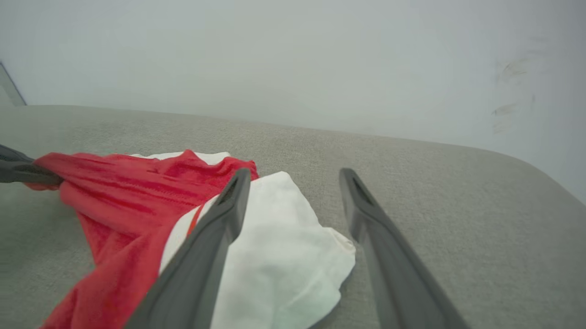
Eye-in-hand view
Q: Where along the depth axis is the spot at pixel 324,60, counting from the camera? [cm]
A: Approx. 47.6 cm.
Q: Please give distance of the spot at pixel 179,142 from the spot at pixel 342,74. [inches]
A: Approx. 14.1 in.
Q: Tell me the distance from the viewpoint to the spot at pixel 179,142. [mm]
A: Approx. 308 mm.
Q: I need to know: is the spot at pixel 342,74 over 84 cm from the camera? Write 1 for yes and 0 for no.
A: 0
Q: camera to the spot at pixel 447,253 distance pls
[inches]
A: Approx. 7.2 in.
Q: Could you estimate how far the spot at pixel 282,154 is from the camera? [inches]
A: Approx. 11.7 in.
